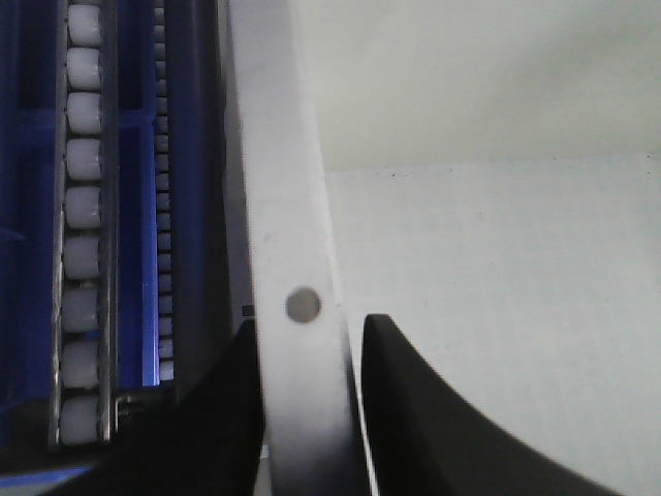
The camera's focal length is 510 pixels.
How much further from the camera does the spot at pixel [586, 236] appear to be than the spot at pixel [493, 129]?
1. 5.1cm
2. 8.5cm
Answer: 1
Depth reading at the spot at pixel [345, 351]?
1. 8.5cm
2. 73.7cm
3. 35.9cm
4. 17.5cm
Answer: 1
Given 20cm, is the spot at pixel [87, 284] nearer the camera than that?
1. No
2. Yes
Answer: 1
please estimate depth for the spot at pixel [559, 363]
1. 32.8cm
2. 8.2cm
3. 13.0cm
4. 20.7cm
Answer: 1
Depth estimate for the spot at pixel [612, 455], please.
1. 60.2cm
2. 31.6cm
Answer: 2
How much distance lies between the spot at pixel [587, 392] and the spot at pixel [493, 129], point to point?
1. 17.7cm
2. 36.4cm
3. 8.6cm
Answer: 1
